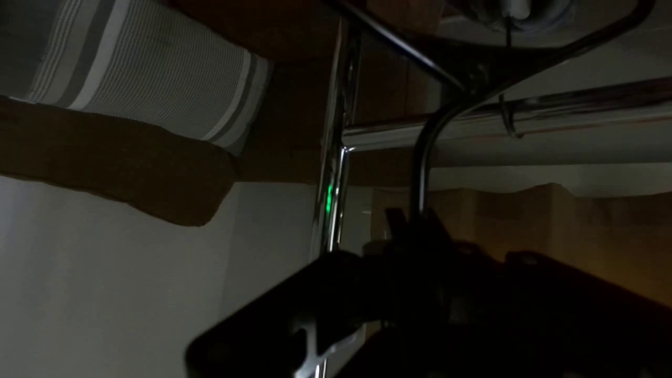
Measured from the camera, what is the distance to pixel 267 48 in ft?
3.337

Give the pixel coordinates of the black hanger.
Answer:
(470, 98)

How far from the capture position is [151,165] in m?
1.058

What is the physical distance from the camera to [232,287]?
1.671 meters

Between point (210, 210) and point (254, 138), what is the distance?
1.000 ft

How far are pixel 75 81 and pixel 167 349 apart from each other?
43.38 inches

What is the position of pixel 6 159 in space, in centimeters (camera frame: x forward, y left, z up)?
(86.7, 74.7, 6.9)

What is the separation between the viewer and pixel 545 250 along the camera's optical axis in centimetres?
92.0

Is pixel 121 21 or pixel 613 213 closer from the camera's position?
pixel 121 21

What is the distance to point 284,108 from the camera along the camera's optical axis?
3.619 feet

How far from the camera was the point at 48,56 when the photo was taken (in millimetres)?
706

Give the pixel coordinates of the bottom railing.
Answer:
[578, 112]

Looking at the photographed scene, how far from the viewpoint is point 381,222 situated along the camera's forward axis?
1.268 m

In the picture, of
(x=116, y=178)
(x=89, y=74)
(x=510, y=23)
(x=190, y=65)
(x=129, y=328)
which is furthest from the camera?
(x=129, y=328)

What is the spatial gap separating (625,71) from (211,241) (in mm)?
1549

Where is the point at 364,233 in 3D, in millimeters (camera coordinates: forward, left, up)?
(1396, -91, -155)

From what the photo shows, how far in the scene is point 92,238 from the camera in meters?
1.247

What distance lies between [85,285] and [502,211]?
4.276 ft

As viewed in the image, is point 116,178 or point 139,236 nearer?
point 116,178
